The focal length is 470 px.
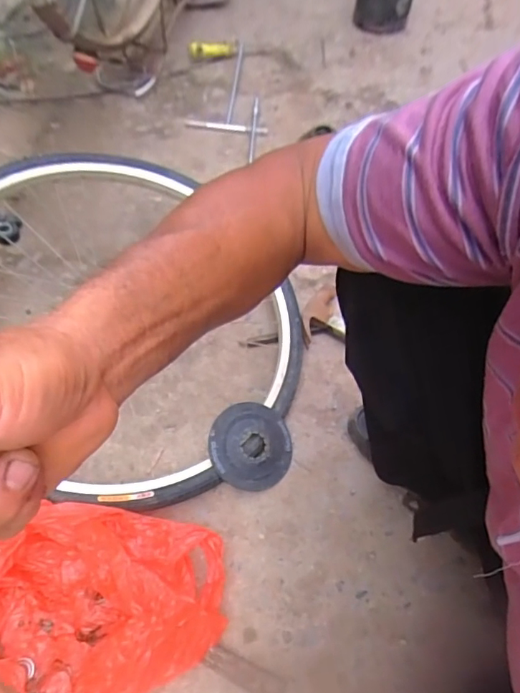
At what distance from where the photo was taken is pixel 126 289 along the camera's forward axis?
0.252 meters

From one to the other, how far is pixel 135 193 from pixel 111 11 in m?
0.671

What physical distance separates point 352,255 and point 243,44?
118.5 cm

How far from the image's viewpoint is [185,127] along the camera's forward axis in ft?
3.957

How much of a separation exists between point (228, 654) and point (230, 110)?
1.148 metres

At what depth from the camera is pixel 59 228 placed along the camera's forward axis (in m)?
0.934

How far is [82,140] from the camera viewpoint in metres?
1.197

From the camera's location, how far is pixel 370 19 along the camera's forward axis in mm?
1410

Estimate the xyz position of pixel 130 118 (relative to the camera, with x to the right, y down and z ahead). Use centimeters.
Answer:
(-30.8, -51.0, 124.4)

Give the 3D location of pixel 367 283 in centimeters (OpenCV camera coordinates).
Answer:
(8.3, -4.3, 38.8)

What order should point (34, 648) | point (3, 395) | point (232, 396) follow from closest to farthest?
point (3, 395) → point (34, 648) → point (232, 396)

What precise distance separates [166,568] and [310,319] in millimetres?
479

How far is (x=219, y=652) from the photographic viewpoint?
21.01 inches

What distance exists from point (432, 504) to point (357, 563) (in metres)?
0.223

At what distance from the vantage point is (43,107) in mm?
1177

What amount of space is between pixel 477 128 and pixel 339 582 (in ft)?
1.792

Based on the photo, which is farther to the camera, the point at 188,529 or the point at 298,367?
the point at 298,367

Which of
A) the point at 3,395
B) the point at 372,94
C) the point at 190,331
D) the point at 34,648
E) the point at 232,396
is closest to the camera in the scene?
the point at 3,395

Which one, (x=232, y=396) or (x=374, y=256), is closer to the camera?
(x=374, y=256)

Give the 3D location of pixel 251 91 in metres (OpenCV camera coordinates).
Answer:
(-0.021, -0.567, 1.254)

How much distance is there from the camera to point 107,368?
228 mm

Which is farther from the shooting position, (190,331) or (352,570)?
(352,570)

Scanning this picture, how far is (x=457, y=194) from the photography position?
0.914 ft
